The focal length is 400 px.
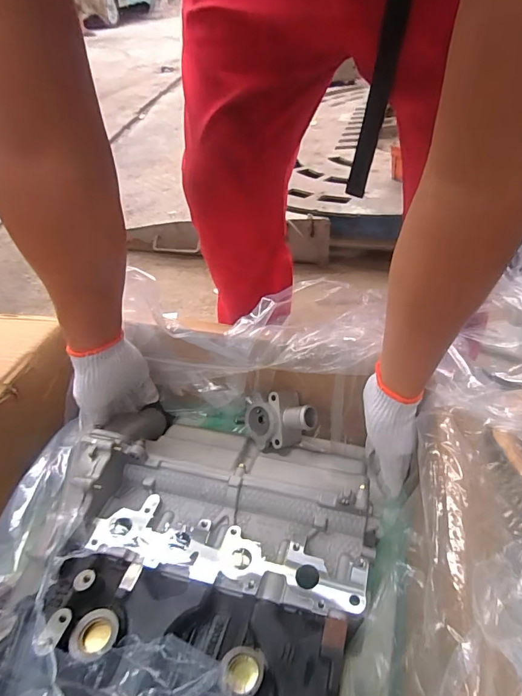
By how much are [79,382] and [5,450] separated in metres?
0.138

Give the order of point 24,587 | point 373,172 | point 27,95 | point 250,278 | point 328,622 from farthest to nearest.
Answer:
point 373,172, point 250,278, point 24,587, point 328,622, point 27,95

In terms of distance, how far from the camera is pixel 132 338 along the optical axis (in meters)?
0.557

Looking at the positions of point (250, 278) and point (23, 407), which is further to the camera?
point (250, 278)

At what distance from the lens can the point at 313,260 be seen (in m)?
1.302

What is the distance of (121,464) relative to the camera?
0.520 meters

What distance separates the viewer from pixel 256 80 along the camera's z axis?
1.598 ft

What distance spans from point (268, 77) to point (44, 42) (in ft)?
0.938

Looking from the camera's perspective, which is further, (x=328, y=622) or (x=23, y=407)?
(x=23, y=407)

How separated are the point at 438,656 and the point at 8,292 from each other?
1.447 m

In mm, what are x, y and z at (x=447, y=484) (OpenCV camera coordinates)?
(174, 127, 343)

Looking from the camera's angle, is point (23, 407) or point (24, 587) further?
point (23, 407)

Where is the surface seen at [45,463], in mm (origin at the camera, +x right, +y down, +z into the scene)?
(-248, 137, 474)

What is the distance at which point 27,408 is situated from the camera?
54.4 centimetres

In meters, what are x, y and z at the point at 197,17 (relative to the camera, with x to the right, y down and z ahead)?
(-0.067, -0.367, 0.484)

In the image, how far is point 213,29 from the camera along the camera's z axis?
0.477 meters

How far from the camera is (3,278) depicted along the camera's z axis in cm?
134.7

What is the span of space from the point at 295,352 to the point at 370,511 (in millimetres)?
210

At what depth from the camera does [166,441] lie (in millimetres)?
556

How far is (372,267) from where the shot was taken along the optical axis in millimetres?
1339

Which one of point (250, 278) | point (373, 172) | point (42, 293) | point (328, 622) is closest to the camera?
point (328, 622)

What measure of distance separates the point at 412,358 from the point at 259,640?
1.026ft

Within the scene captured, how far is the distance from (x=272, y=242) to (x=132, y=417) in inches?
13.47
